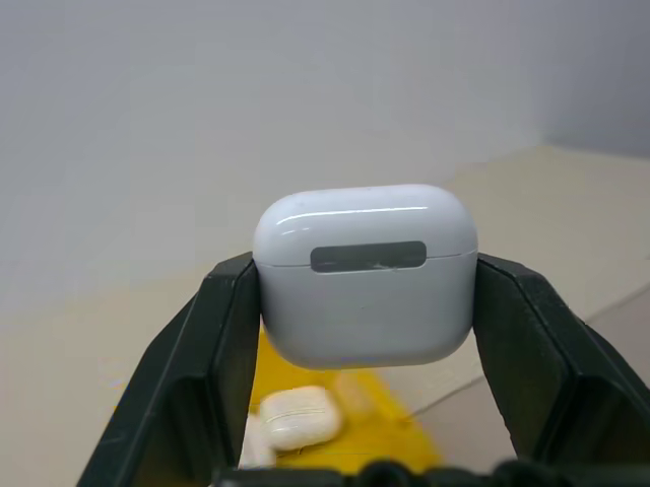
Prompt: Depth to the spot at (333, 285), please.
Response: The depth is 0.087 metres.

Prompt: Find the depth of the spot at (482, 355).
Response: Its depth is about 0.087 metres.

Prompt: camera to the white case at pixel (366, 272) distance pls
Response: About 0.087 metres.

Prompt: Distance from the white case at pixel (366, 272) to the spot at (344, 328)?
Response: Roughly 0.014 metres.

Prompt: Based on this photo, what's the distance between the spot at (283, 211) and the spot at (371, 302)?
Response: The distance is about 0.028 metres.

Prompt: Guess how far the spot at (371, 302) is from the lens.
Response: The depth is 0.088 metres.

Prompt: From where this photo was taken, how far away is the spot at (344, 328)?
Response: I'd say 0.090 metres.

